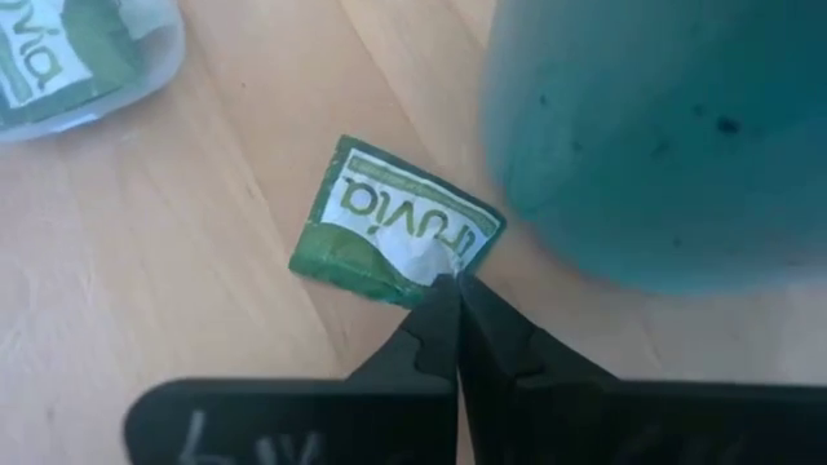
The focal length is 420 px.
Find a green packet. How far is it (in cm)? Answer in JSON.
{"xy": [397, 231], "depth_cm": 11.2}
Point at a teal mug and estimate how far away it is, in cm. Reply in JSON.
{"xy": [607, 136], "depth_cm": 6.6}
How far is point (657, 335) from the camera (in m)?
0.107
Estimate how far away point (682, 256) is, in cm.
8.0
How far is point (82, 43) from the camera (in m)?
0.111
